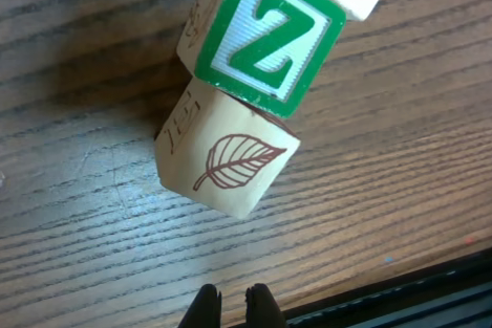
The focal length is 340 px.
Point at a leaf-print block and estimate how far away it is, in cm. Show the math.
Position in the image: (227, 146)
Edges: (197, 202), (246, 105)
Size in pixels = sqrt((246 - 197)^2 + (202 - 105)^2) = 109 px
Actual size ≈ 3.1 cm
Depth = focal length * actual size / size in pixels = 340 * 3.1 / 109 = 9.7 cm
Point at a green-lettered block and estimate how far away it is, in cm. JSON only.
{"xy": [260, 36], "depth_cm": 8.0}
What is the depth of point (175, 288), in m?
0.154
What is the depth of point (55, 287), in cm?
13.7
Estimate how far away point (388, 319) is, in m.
0.179
